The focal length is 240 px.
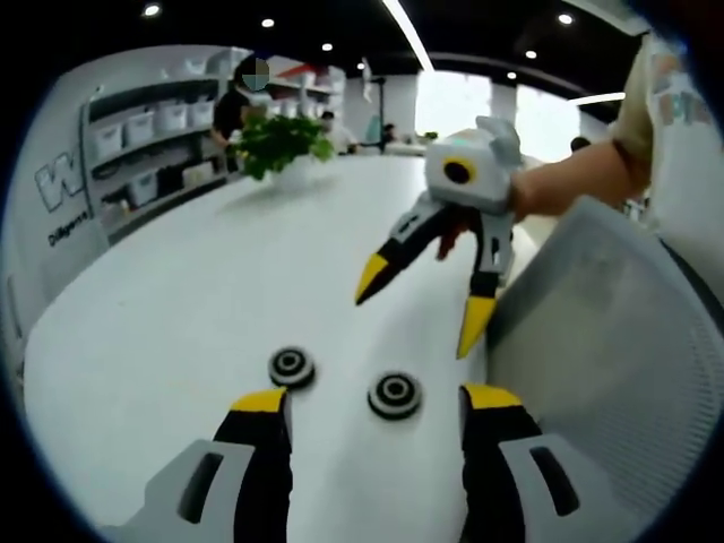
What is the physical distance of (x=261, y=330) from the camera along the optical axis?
25.3cm

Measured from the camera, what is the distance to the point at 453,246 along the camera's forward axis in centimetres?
25.1

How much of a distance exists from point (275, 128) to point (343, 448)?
0.806 m

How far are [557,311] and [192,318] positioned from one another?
44.2cm

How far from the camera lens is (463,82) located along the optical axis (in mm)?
3530

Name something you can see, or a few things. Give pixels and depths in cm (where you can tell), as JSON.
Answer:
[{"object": "green plant", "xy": [277, 143], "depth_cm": 61.5}, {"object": "grey mesh chair", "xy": [612, 373]}]

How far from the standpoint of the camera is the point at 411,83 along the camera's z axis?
152.60 inches

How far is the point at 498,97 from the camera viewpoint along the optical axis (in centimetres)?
347.1

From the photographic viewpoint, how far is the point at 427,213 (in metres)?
0.219

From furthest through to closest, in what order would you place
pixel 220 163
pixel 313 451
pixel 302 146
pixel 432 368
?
pixel 220 163, pixel 302 146, pixel 432 368, pixel 313 451

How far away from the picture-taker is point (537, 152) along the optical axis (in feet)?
11.998

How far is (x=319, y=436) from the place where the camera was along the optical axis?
15.9 centimetres

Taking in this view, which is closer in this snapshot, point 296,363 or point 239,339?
point 296,363

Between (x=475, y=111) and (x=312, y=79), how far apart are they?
332.3 cm

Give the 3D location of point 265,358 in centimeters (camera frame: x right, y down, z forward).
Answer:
(-10.8, 8.3, 22.2)

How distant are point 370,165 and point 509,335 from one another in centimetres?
119.6

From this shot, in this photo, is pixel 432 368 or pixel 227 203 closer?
pixel 432 368

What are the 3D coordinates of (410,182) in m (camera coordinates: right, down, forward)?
(0.151, -0.359, 0.856)
